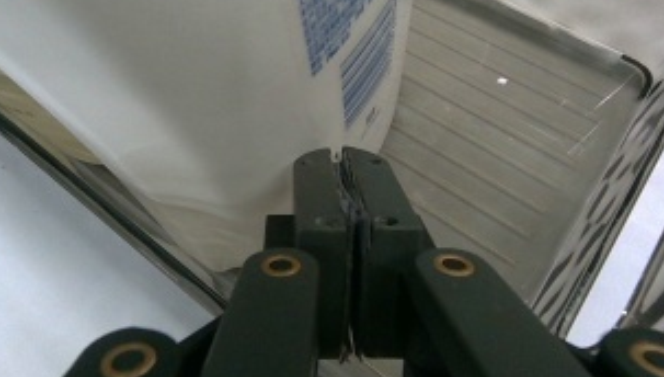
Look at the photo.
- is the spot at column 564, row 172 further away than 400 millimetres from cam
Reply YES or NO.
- NO
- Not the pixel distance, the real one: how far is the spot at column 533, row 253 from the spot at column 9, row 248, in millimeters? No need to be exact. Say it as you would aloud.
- one hundred seventy-eight millimetres
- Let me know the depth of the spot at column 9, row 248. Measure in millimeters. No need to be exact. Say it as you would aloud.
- one hundred sixty-three millimetres
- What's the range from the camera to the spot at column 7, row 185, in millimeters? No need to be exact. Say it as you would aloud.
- one hundred seventy-one millimetres
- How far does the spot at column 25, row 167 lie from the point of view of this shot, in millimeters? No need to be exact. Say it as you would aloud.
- one hundred seventy-three millimetres
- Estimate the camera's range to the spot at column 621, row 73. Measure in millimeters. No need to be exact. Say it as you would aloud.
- one hundred seventy-six millimetres
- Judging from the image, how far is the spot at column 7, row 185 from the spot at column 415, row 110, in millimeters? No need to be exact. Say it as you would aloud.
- one hundred fifty-five millimetres
